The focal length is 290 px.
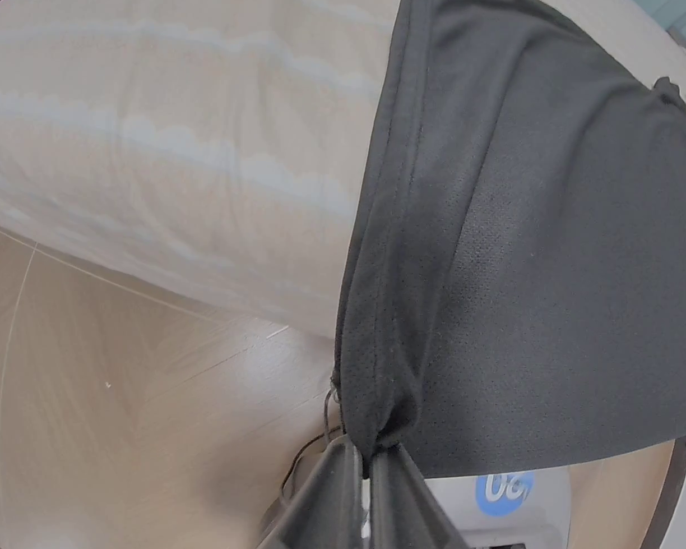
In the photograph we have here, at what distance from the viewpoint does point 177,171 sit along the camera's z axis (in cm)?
13.7

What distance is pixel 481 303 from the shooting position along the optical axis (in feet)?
0.452

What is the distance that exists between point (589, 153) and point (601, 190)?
0.101ft

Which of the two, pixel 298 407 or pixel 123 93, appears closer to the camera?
pixel 123 93

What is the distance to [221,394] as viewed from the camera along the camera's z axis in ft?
1.672

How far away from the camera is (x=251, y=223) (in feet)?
0.485

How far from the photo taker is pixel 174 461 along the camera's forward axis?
458mm

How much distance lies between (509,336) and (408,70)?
15.6 centimetres

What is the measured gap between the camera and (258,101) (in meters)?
0.140

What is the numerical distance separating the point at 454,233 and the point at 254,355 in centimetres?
49.4

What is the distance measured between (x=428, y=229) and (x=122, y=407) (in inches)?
25.80

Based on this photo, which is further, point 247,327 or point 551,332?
point 247,327

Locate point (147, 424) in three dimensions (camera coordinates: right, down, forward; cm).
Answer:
(-38.8, 28.5, 46.8)

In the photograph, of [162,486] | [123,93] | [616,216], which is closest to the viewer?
[123,93]

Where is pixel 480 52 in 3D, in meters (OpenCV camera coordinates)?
(0.094, -0.159, 0.165)

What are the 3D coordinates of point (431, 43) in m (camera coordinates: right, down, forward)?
(0.055, -0.153, 0.157)

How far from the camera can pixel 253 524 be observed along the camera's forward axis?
45.6cm

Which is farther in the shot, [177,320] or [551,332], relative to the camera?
[177,320]

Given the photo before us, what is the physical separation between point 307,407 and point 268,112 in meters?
0.519

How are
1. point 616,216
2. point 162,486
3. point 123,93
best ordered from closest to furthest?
point 123,93, point 616,216, point 162,486

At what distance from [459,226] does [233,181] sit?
0.112 m

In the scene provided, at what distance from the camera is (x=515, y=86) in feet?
0.531

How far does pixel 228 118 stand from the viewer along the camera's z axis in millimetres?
136
